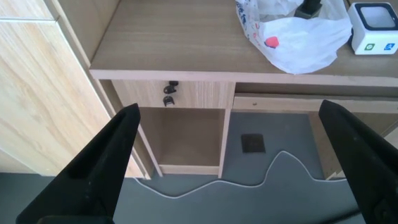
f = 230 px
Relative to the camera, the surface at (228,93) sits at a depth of 56.8 centimetres.
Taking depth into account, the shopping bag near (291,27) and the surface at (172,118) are 76.6 centimetres apart.
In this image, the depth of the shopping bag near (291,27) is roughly 42.6 centimetres.
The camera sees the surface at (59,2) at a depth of 41.5 centimetres.
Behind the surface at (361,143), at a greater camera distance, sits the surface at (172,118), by 101.0 centimetres.
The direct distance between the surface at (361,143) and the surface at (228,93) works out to 47.8 centimetres.
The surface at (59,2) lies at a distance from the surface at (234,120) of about 98.1 centimetres.
